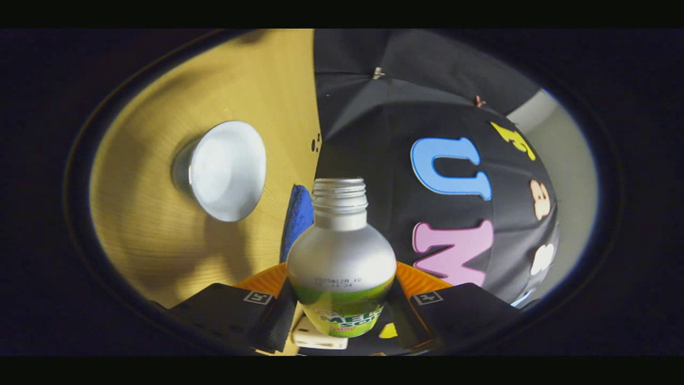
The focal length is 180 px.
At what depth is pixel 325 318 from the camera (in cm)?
9.8

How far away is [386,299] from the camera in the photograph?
0.105 meters

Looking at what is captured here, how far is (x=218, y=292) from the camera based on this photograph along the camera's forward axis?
0.231ft

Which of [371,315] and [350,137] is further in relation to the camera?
[350,137]

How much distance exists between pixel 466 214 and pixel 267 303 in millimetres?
651

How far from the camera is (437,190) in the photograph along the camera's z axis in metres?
0.558

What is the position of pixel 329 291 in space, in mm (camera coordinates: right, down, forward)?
(-4, 50, 85)

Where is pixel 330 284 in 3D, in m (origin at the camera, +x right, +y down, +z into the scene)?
(-0.004, 0.045, 0.084)

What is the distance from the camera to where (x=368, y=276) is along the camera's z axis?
8.6 centimetres

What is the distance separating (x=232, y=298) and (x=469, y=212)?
0.680 m

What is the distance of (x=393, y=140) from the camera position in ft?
2.152

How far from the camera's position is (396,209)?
0.581 metres

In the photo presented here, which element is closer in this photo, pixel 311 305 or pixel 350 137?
pixel 311 305

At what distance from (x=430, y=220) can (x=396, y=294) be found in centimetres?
51.3

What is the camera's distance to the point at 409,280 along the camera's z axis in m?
0.099

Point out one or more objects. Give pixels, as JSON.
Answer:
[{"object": "water bottle", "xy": [342, 256]}]

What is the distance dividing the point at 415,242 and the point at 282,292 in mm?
508
